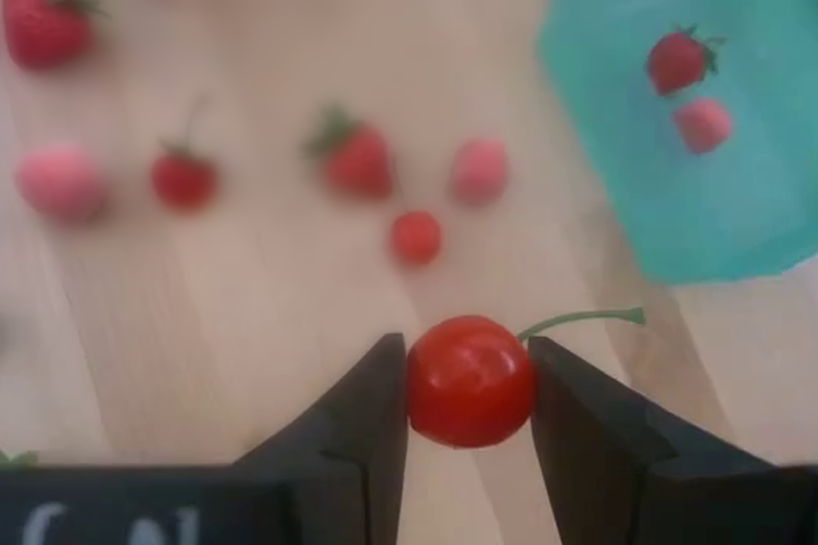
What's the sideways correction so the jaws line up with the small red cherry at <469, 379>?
Left: 0.003 m.
